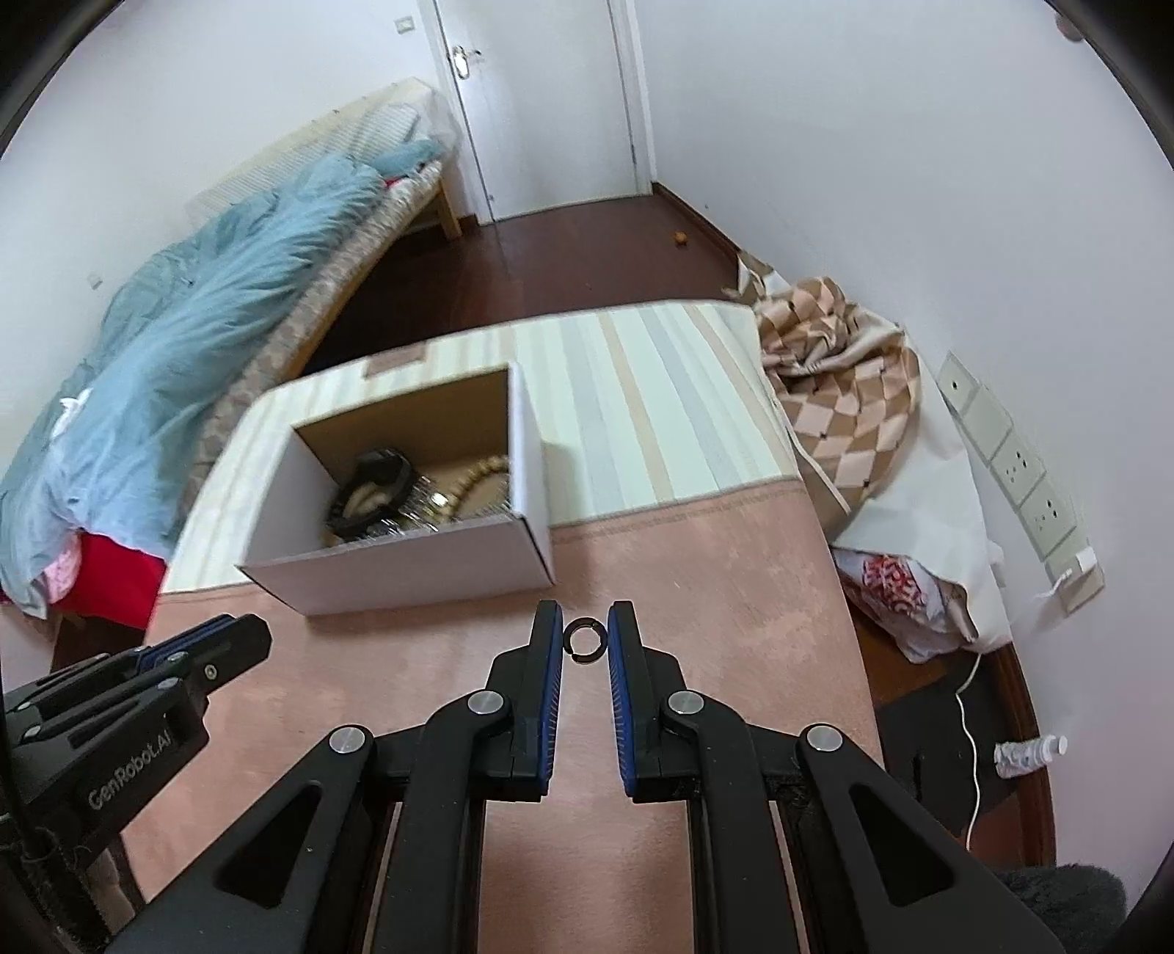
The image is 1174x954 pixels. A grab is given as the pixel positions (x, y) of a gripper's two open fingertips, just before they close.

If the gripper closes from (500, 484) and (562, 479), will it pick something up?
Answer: Yes

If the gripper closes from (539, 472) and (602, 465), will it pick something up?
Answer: No

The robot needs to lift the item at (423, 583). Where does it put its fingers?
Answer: [[489, 467], [570, 449]]

